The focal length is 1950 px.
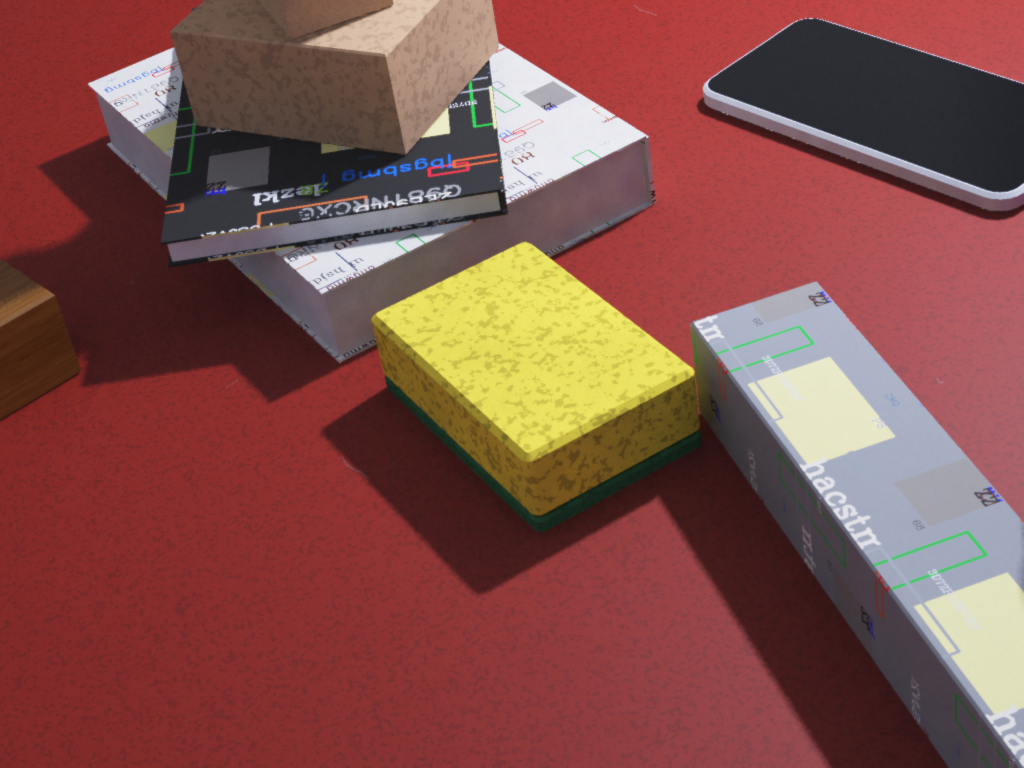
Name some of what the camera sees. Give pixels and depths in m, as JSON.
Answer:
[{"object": "phone", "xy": [884, 109], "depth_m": 0.749}]

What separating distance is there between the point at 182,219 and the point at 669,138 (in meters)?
0.199

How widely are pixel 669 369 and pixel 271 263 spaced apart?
0.572 feet

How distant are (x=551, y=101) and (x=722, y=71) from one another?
0.084 m

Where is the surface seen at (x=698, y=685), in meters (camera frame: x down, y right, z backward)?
(0.084, 0.052, -0.546)

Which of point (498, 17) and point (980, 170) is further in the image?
point (498, 17)

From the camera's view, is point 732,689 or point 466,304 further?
point 466,304

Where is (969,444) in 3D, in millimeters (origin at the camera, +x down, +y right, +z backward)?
(19, 143, -607)

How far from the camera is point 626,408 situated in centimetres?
59.6

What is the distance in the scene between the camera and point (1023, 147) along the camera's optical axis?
71.6cm

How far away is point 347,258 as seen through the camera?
2.237 feet

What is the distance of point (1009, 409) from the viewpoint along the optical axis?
61.7cm

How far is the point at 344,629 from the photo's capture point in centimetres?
58.3

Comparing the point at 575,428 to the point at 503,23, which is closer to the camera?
the point at 575,428

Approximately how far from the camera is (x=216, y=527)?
62.7 centimetres

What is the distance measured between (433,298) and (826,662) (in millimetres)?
190

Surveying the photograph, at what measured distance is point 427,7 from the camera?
706mm

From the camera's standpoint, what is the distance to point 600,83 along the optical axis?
0.812 metres
